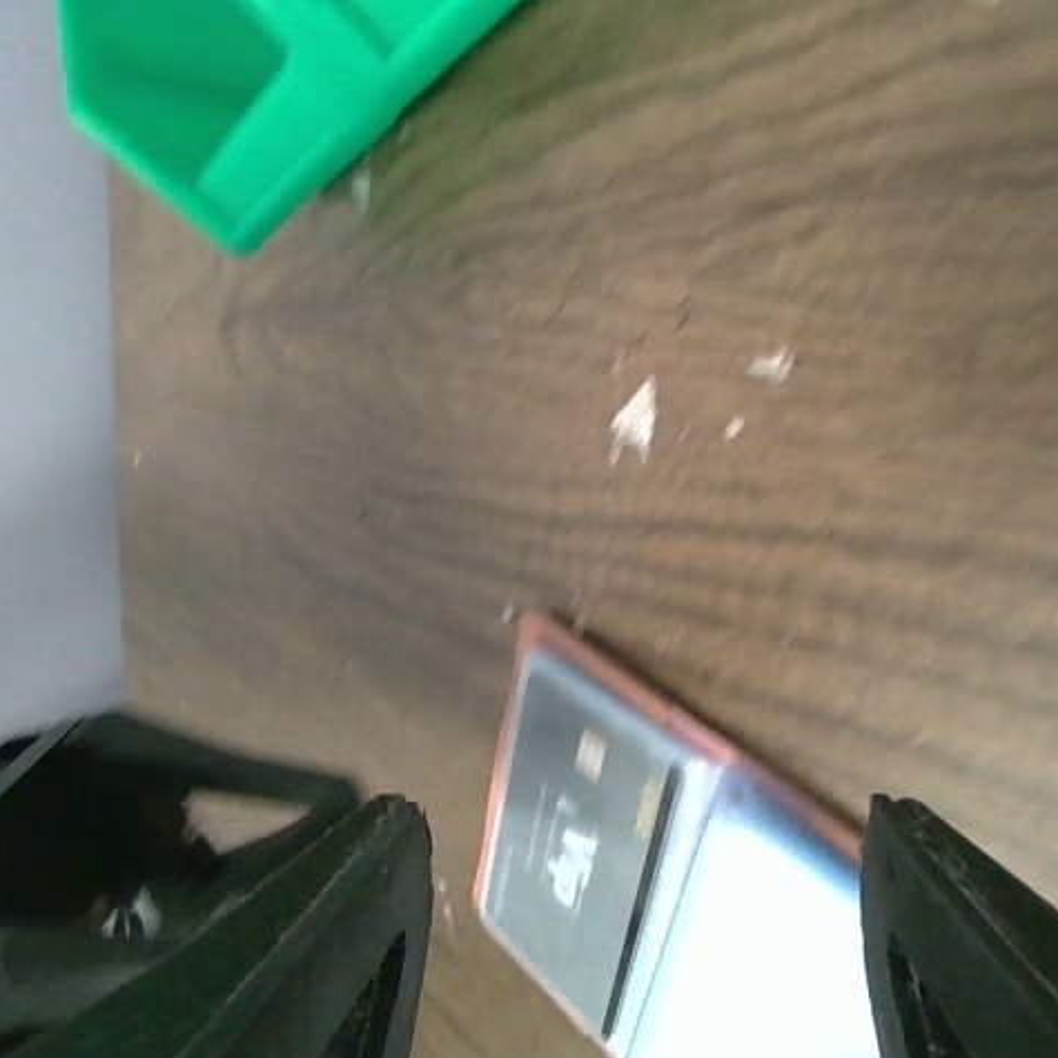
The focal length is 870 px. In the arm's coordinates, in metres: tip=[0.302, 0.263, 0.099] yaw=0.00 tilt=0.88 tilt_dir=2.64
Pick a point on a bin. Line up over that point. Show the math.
Bin: at (261, 114)
Spot straight below the gripper: (997, 712)
Error right in the picture ~ -0.200 m
Error up in the picture ~ 0.149 m
Picture right, in the arm's axes = (cos(yaw), sin(yaw)) = (cos(0.00), sin(0.00)) = (1.000, 0.000)
Picture up, in the arm's axes = (-sin(yaw), cos(yaw)) = (0.000, 1.000)
Move = error right * picture right + error up * picture up = -0.200 * (1.000, 0.000) + 0.149 * (0.000, 1.000) = (-0.200, 0.149) m
New position = tip + move = (0.302, 0.263) + (-0.200, 0.149) = (0.102, 0.412) m
Distance to move = sqrt((-0.200)**2 + 0.149**2) = 0.249 m
Lined up to begin with (within 0.02 m)? 0.249 >= 0.02, so no
